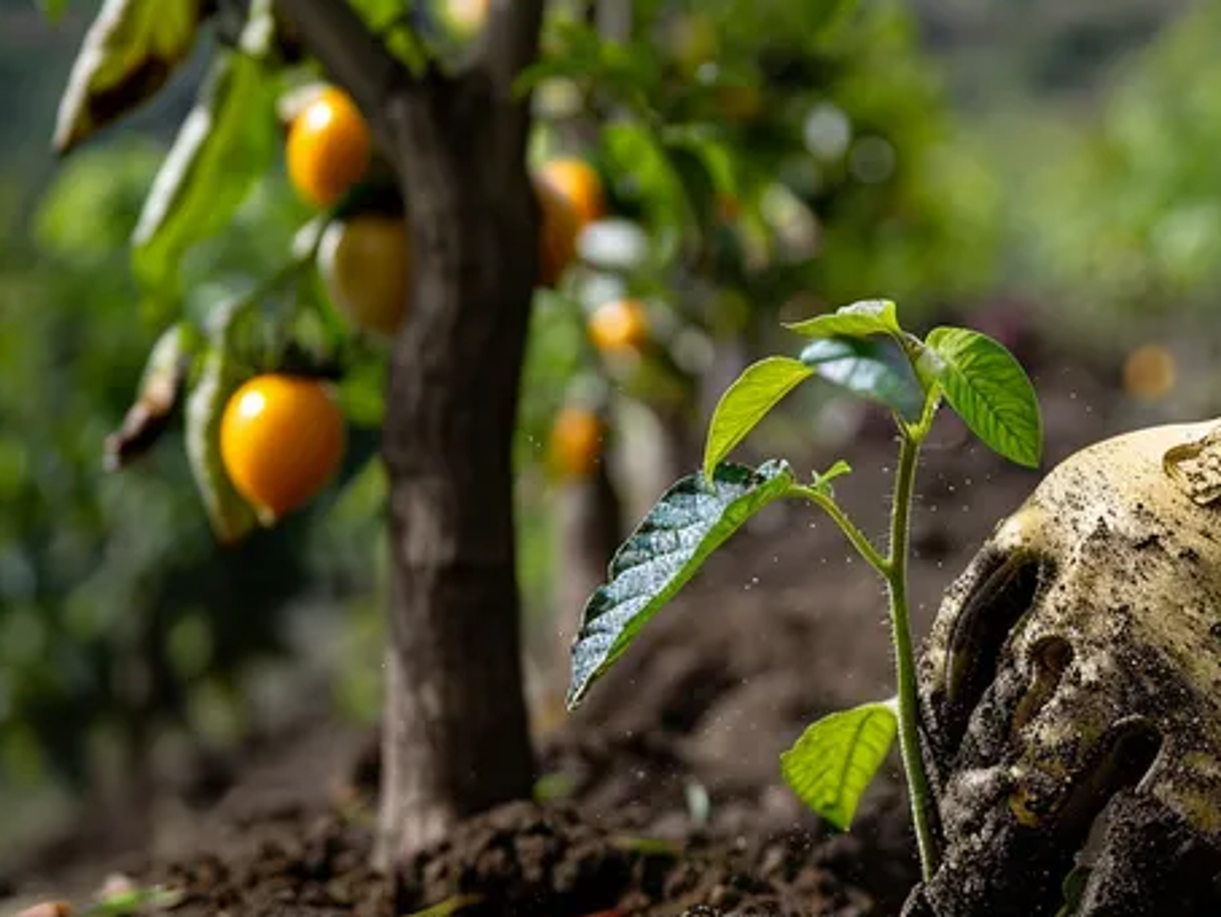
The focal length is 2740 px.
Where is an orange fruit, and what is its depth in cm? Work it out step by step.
Pixel: (281, 442)
Opposite edges: (267, 514), (291, 375)
Size in pixels = sqrt((291 - 267)**2 + (514 - 375)**2) = 141 px
True size ~ 4.6 cm
Distance = focal length * true size / size in pixels = 2740 * 4.6 / 141 = 89.4 cm
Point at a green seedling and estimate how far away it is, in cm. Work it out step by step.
Pixel: (746, 493)
Opposite edges: (783, 778), (891, 305)
Size in pixels = sqrt((891 - 783)**2 + (778 - 305)**2) = 485 px
True size ~ 11.9 cm
Distance = focal length * true size / size in pixels = 2740 * 11.9 / 485 = 67.2 cm
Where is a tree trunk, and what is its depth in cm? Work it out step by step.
Pixel: (455, 463)
Opposite edges: (445, 834), (466, 76)
Size in pixels = sqrt((466 - 445)**2 + (834 - 76)**2) = 758 px
True size ~ 24.6 cm
Distance = focal length * true size / size in pixels = 2740 * 24.6 / 758 = 88.9 cm
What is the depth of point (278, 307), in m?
0.94
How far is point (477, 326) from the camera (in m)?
0.88
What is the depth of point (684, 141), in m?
0.98
